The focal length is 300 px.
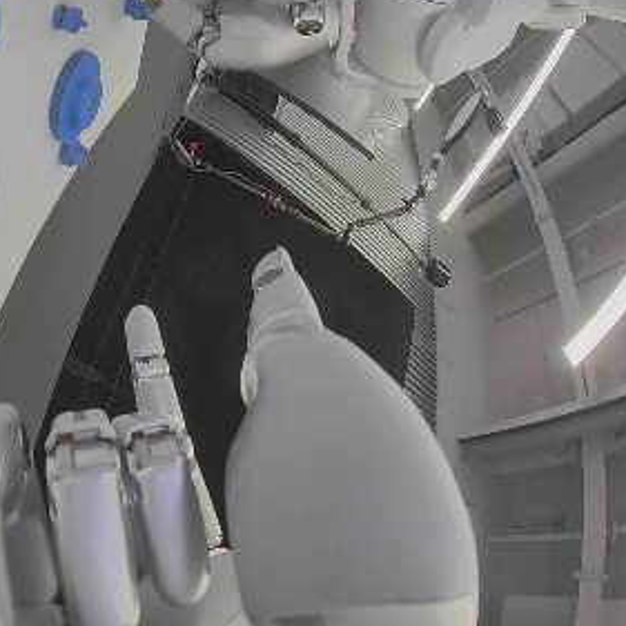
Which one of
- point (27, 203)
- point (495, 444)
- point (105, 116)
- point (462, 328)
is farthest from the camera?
point (462, 328)

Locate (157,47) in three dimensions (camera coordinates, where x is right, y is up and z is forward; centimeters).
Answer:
(-18.2, 29.6, 31.6)

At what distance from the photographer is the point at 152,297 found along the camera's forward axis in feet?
2.65

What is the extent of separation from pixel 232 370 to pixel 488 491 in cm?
221.8

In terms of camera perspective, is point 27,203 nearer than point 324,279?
Yes

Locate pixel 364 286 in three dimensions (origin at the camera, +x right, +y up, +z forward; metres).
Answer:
(0.227, 0.096, 1.353)

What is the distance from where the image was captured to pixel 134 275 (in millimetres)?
786

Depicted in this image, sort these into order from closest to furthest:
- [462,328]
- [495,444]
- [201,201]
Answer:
[201,201] < [495,444] < [462,328]

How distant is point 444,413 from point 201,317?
168.0 cm

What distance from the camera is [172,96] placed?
0.54 m

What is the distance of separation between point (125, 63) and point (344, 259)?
3.638ft

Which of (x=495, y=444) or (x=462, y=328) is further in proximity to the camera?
(x=462, y=328)

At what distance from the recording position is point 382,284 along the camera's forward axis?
4.668ft

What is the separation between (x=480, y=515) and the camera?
1904 millimetres

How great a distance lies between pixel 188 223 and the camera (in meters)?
0.92

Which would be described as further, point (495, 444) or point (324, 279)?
point (495, 444)

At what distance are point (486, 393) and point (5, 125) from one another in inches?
115.80

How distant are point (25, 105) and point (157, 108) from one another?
40.3cm

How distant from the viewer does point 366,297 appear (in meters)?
1.35

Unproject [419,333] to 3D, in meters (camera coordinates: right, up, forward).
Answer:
(0.657, -0.082, 1.828)

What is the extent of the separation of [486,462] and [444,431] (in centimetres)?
60.2

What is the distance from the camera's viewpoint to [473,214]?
3214 millimetres

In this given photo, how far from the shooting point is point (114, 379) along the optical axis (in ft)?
2.27
